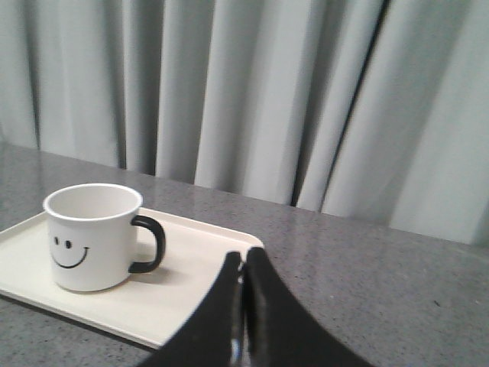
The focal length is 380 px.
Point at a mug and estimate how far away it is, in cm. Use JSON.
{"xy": [90, 238], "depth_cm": 36.0}
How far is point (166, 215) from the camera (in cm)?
55.0
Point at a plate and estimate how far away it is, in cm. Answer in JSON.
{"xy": [192, 290], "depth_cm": 41.1}
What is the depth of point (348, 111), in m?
0.597
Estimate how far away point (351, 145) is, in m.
0.604
